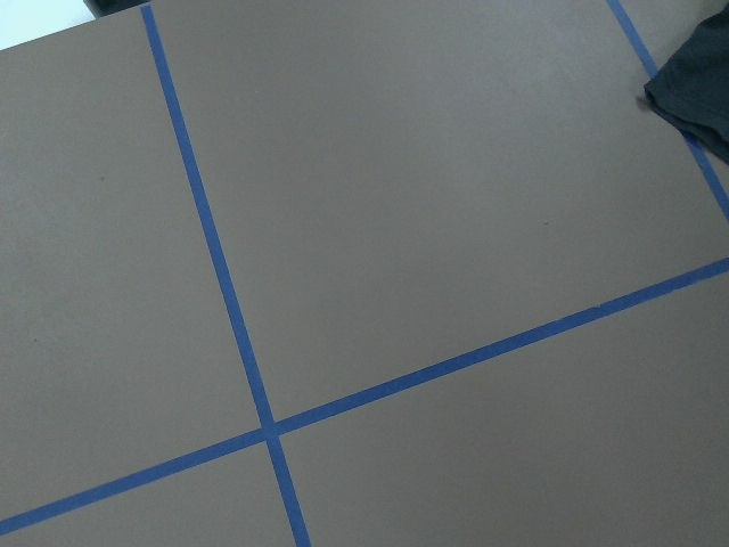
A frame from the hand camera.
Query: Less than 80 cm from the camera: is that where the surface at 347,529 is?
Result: yes
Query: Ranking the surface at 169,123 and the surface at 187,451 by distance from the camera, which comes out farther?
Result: surface at 169,123
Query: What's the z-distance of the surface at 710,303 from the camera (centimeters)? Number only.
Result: 41.1
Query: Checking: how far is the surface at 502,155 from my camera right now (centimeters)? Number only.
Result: 44.4
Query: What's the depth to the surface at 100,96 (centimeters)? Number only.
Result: 46.7
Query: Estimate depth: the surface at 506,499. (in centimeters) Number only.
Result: 38.3
